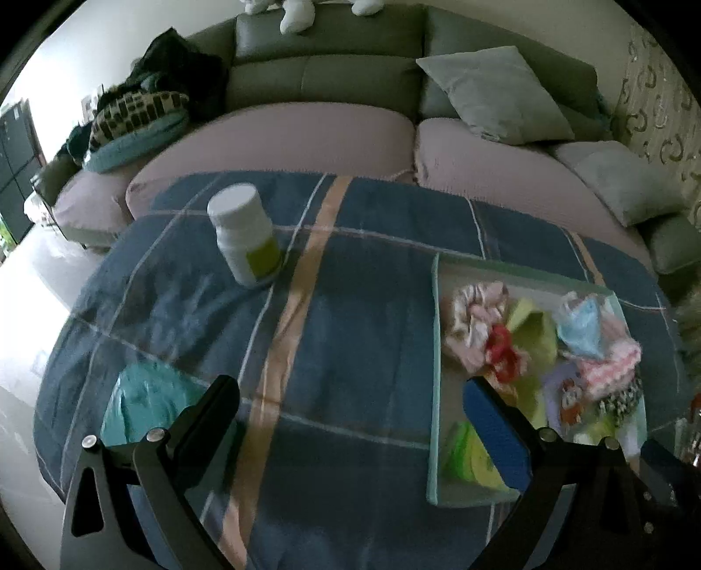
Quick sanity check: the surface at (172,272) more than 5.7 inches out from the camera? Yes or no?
Yes.
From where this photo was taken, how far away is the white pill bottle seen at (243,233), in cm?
21.9 centimetres from the camera.
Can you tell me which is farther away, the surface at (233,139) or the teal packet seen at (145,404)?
The surface at (233,139) is the more distant one.
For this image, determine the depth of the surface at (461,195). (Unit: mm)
Approximately 413 millimetres.
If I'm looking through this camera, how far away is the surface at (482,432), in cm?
Around 8.5 centimetres.
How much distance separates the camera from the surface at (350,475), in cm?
Approximately 17.1 centimetres.
